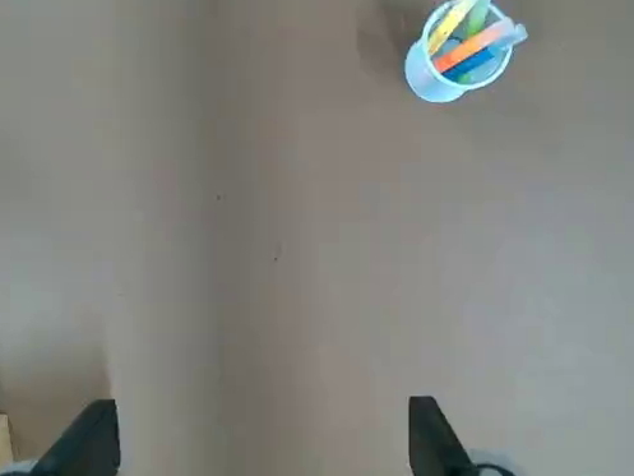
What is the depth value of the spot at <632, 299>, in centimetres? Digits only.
61.9
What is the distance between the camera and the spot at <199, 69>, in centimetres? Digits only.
57.6
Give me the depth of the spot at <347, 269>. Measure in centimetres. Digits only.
60.3
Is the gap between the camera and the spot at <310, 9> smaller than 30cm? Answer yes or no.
no
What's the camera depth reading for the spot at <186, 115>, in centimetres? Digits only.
58.0
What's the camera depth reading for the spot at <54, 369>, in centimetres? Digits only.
60.2
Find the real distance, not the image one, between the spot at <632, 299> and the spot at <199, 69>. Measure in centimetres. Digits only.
59.4
